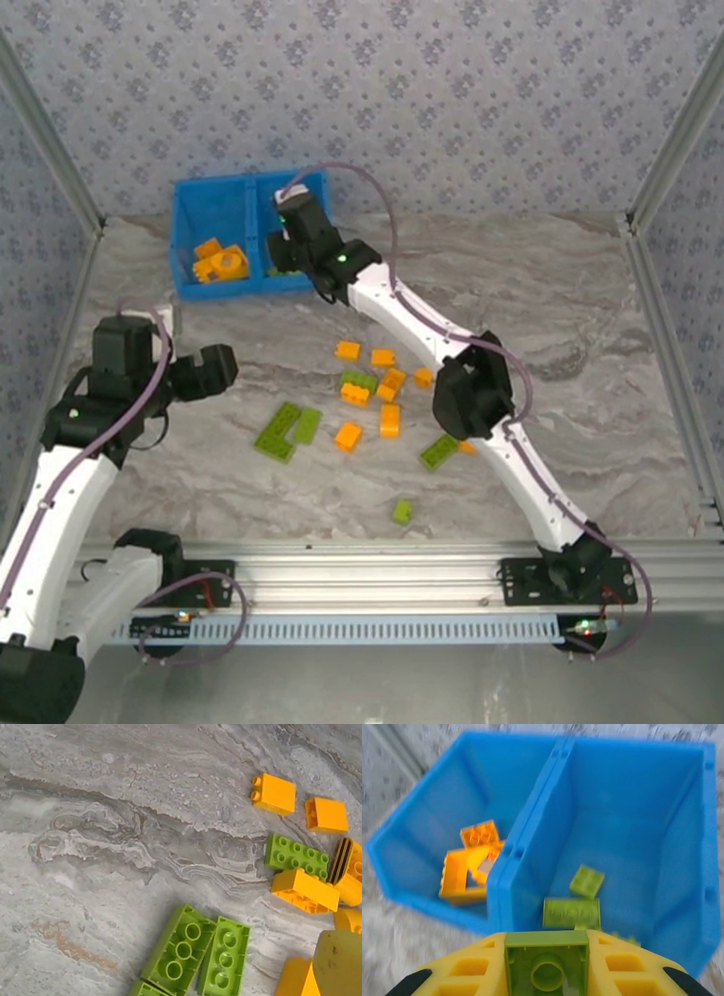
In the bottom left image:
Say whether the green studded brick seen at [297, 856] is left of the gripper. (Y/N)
N.
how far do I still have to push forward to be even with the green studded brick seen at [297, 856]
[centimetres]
Approximately 23.5 cm.
